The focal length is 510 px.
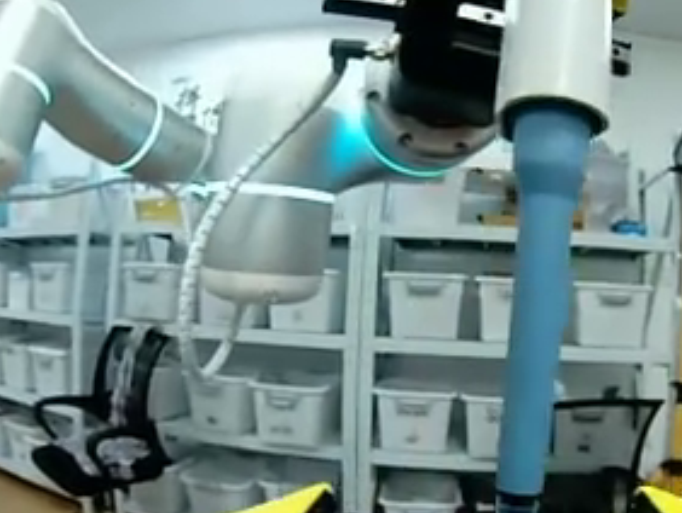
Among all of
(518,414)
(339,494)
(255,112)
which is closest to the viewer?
(518,414)

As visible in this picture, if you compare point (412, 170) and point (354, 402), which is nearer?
point (412, 170)

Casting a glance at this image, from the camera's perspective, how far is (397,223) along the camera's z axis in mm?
1861

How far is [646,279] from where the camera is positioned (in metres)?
1.93

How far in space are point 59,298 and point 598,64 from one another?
8.656 feet

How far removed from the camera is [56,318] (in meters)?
2.23

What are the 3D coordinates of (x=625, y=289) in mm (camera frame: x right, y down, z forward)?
(981, 101, 1578)

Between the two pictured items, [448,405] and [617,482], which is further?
[448,405]

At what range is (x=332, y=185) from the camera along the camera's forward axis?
1.214 ft

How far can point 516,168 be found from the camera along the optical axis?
0.10 meters

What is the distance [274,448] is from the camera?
1867 mm

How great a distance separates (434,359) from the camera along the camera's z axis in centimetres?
213.2

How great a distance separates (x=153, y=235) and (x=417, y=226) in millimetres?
1501

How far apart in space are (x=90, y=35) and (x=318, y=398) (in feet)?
9.00

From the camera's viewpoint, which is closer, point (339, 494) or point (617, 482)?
point (617, 482)

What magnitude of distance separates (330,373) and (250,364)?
40.3 centimetres

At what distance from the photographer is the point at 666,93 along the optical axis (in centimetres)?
212.1

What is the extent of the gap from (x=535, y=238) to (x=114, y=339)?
214.9cm

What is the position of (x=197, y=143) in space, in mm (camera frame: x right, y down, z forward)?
(-181, -137, 601)

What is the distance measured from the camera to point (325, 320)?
6.220 feet

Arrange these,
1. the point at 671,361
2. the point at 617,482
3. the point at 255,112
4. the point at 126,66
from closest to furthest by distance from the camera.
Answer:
the point at 255,112
the point at 617,482
the point at 671,361
the point at 126,66

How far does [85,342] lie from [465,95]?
245.6 centimetres

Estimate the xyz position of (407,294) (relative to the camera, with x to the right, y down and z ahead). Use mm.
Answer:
(235, 132, 1797)
